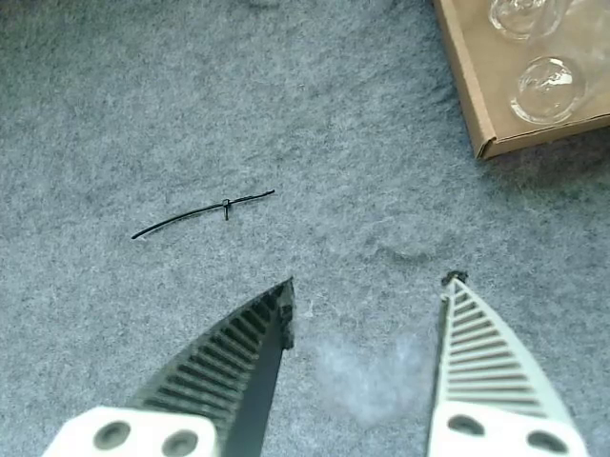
The spot at pixel (269, 257) is at a depth of 0.276 meters.
Of the spot at pixel (321, 347) and the spot at pixel (62, 288), the one farther from the camera is the spot at pixel (62, 288).
Looking through the camera, the spot at pixel (538, 442) is about 0.072 meters away.
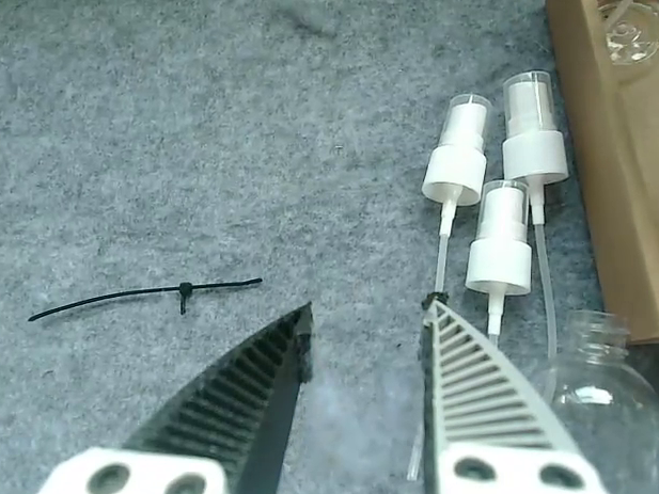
The spot at pixel (342, 139) is at a depth of 0.216 meters.
Looking through the camera, the spot at pixel (420, 34) is about 0.221 meters away.
